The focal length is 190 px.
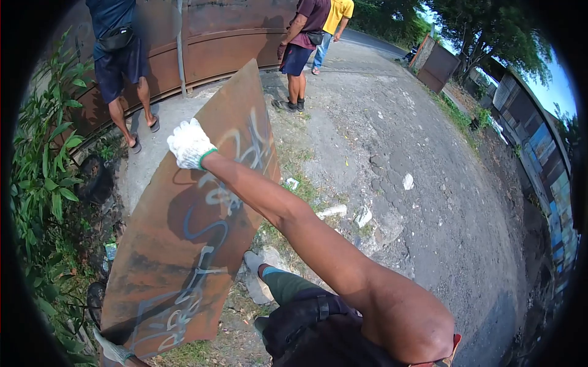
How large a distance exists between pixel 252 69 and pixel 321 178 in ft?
3.86

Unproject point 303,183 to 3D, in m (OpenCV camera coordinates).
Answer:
(0.048, -0.027, 1.540)

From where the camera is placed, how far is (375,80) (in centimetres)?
309.5

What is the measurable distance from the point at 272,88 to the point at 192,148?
6.349 ft

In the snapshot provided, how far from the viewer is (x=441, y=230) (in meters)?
1.79

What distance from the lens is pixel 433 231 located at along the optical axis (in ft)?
5.76

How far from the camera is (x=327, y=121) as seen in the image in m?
2.05

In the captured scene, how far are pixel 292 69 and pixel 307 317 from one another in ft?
5.60

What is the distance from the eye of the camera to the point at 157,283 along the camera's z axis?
1.369 ft

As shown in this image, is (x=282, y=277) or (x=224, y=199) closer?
(x=282, y=277)

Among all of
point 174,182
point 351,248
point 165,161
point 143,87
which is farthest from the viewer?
point 143,87

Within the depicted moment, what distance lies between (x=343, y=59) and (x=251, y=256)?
12.582 feet

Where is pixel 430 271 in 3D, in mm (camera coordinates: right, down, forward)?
(1427, 914, 1498)

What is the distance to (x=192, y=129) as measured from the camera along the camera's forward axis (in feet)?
1.27

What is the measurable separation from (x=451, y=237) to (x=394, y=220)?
1.08m

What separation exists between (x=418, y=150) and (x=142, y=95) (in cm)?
325.6

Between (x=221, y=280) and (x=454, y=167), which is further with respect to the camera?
(x=454, y=167)

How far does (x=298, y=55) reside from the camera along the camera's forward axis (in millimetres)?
1313

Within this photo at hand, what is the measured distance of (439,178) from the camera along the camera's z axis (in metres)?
2.18

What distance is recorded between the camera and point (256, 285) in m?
1.10

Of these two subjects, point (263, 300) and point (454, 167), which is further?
point (454, 167)

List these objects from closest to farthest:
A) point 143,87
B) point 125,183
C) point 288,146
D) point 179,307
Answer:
point 179,307, point 143,87, point 125,183, point 288,146

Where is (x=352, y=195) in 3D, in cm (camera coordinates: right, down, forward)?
(50.7, 8.2, 168.8)
